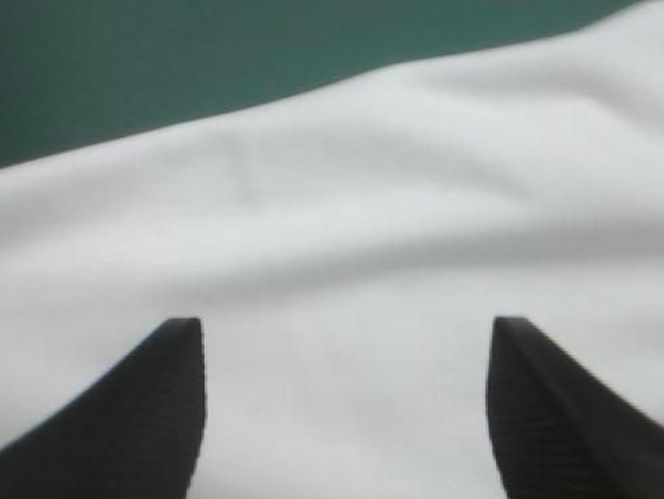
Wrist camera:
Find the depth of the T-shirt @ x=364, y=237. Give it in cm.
24.8
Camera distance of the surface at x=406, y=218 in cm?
25.3
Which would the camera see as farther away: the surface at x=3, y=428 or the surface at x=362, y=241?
surface at x=362, y=241
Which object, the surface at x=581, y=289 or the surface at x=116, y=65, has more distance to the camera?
surface at x=581, y=289
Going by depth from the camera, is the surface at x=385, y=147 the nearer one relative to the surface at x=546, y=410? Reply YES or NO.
NO
